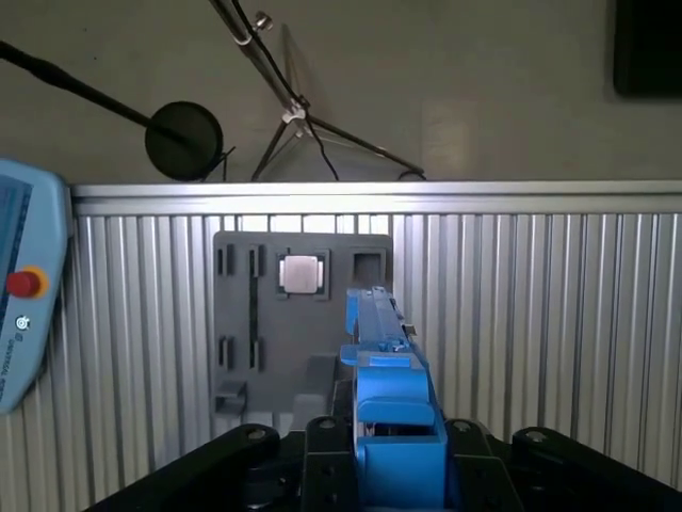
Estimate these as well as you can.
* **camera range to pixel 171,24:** 125 centimetres
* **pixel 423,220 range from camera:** 49 centimetres
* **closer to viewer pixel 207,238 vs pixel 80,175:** pixel 207,238
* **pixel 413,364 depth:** 12 centimetres
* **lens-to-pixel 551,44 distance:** 124 centimetres
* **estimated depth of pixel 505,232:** 48 centimetres
